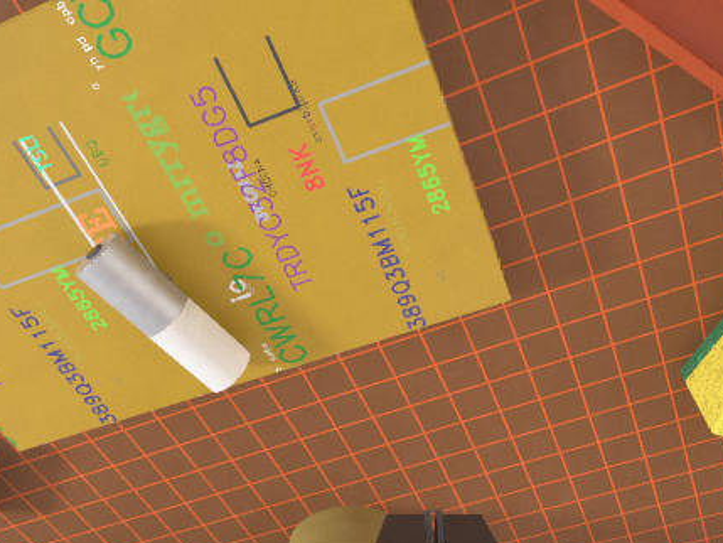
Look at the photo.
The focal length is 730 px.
Along the gripper's pointing direction, the battery @ [162, 312] lies ahead of the fingertips by 12.8 centimeters.
The lateral offset of the battery @ [162, 312] from the gripper fingertips is 8.8 centimeters left.
The forward distance from the fingertips along the gripper's pointing direction to the book @ [172, 155] is 14.8 centimeters.
The straight-line distance between the gripper tips and point [720, 263] is 22.1 centimeters.
